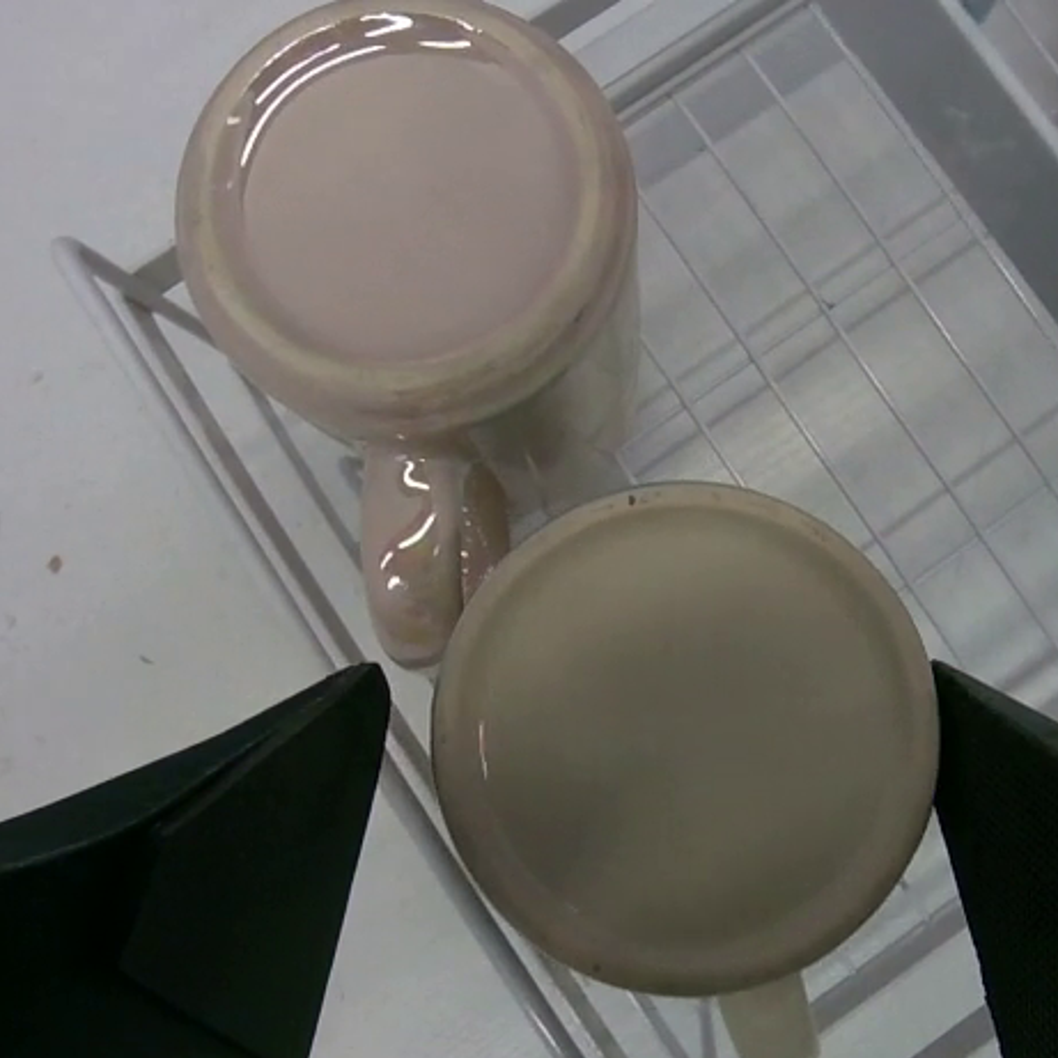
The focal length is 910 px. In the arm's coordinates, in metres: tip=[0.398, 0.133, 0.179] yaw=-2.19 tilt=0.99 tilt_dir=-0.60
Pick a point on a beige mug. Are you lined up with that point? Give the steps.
Beige mug: at (687, 721)
Spot straight below the gripper: (647, 673)
Gap right in the picture ≈ 0.007 m
Gap up in the picture ≈ -0.007 m
Picture right, in the arm's axes = (cos(yaw), sin(yaw)) = (cos(-2.19), sin(-2.19)) = (-0.580, -0.814)
Picture up, in the arm's axes = (-sin(yaw), cos(yaw)) = (0.814, -0.580)
Move = gap right × picture right + gap up × picture up = 0.007 × (-0.580, -0.814) + (-0.007) × (0.814, -0.580) = (-0.010, -0.002) m
Goal = tip + move = (0.398, 0.133) + (-0.010, -0.002) = (0.388, 0.131) m
Distance to move = √((-0.010)² + (-0.002)²) = 0.010 m
Lined up (within 0.02 m)? 0.010 < 0.02, so yes
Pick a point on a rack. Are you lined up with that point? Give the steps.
Rack: at (900, 230)
Spot straight below the gripper: (647, 673)
Gap right in the picture ≈ 0.084 m
Gap up in the picture ≈ 0.157 m
Picture right, in the arm's axes = (cos(yaw), sin(yaw)) = (cos(-2.19), sin(-2.19)) = (-0.580, -0.814)
Picture up, in the arm's axes = (-sin(yaw), cos(yaw)) = (0.814, -0.580)
Move = gap right × picture right + gap up × picture up = 0.084 × (-0.580, -0.814) + 0.157 × (0.814, -0.580) = (0.079, -0.159) m
Goal = tip + move = (0.398, 0.133) + (0.079, -0.159) = (0.477, -0.026) m
Distance to move = √(0.079² + (-0.159)²) = 0.178 m
Lined up (within 0.02 m)? 0.178 ≥ 0.02, so no
